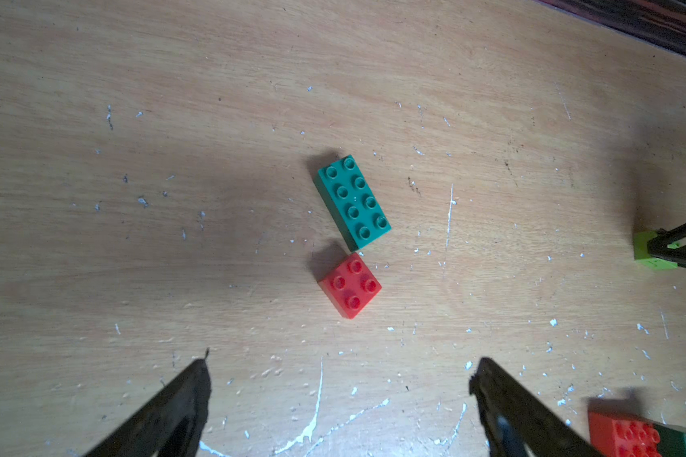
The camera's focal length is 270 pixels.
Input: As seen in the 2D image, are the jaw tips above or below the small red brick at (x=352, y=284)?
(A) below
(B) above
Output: A
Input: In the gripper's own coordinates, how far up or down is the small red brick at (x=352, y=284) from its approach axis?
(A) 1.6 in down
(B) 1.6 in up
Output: A
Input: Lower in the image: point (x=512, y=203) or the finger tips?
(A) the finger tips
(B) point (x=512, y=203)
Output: A
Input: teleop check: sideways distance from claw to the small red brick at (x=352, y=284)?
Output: 0.5 in to the right.
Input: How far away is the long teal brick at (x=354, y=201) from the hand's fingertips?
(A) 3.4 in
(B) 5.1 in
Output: B
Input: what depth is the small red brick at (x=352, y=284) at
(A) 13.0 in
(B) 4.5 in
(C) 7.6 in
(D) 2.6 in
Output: C
